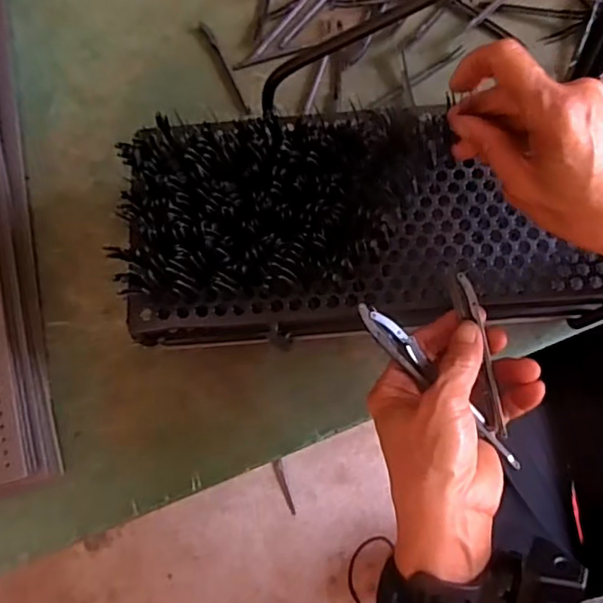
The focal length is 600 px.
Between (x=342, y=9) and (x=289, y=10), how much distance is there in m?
0.047

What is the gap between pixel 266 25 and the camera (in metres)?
0.521

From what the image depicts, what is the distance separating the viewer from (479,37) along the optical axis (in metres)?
0.482

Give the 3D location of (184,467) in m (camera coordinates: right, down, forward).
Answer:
(-0.080, 0.118, 0.454)

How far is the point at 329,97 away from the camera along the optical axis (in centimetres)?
49.6

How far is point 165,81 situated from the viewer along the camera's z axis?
0.532 meters

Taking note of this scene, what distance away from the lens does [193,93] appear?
20.57 inches

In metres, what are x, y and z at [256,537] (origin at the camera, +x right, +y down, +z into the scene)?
(-0.064, 0.373, 0.993)

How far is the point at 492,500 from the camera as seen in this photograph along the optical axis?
11.85 inches

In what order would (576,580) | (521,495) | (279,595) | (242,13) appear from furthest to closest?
1. (279,595)
2. (242,13)
3. (521,495)
4. (576,580)

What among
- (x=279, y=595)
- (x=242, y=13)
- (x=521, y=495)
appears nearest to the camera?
(x=521, y=495)

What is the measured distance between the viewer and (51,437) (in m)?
0.471

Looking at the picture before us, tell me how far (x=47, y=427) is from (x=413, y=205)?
0.310 meters

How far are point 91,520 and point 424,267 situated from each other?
301mm

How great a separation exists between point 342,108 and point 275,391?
238 millimetres

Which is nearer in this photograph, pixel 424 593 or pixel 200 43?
pixel 424 593

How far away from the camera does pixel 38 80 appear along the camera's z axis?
547 mm

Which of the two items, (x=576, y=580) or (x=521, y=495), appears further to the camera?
(x=521, y=495)

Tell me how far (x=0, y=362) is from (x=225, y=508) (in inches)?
25.01

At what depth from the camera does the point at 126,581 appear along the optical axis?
1.019 metres

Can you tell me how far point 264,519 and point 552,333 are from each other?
0.700 meters

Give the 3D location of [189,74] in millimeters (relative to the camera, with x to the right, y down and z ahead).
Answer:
(-93, -197, 527)

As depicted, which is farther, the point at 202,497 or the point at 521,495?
the point at 202,497
